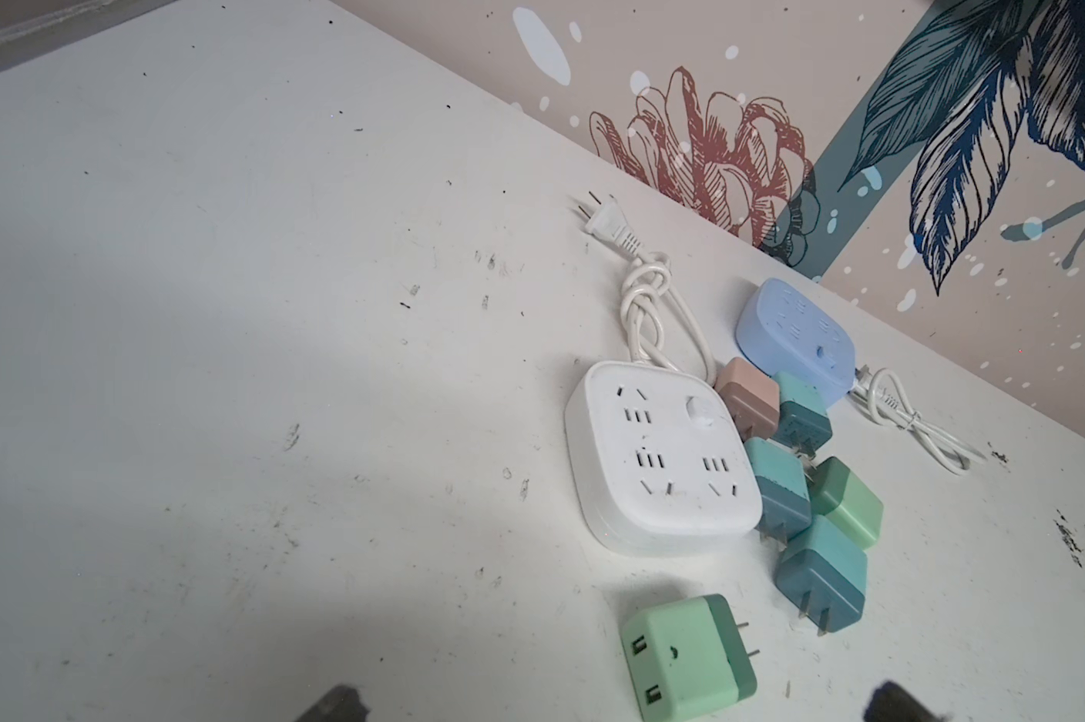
- Which of the light green plug @ 683,660 or the white square socket block @ 656,456 has the larger y coordinate if y increases upward in the image?
- The white square socket block
- Would a computed width ratio of the white square socket block @ 656,456 over the light green plug @ 683,660 above one be a mistake?
- No
